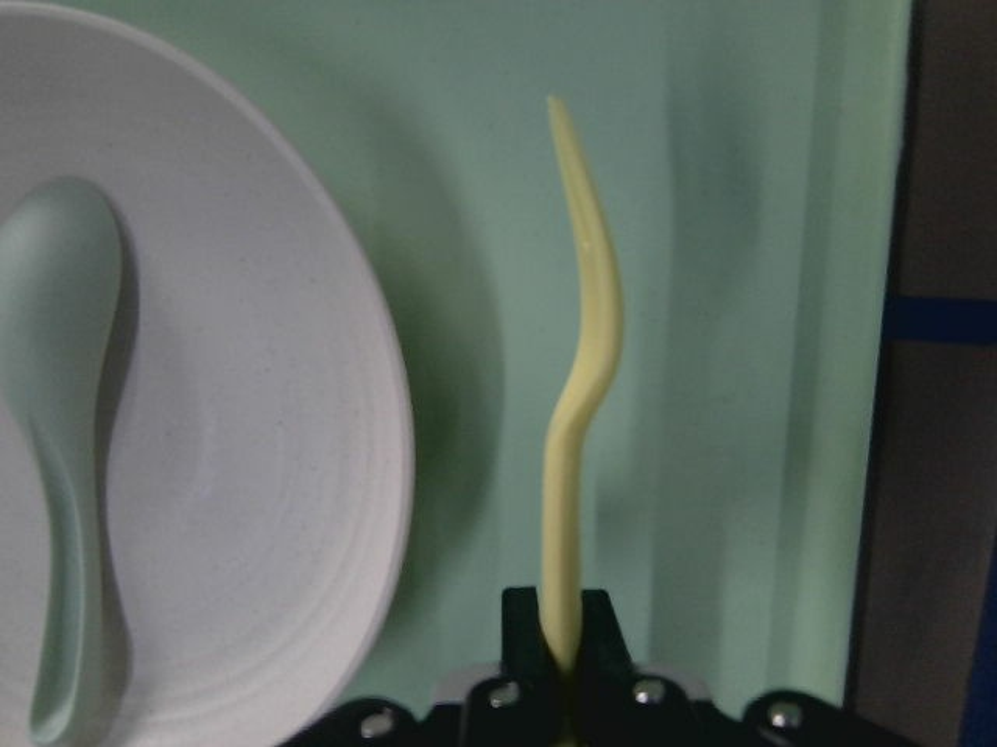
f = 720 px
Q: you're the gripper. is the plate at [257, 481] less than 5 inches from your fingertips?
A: yes
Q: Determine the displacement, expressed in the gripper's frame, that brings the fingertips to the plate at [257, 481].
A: left: 3.0 inches, up: 1.1 inches, forward: 1.2 inches
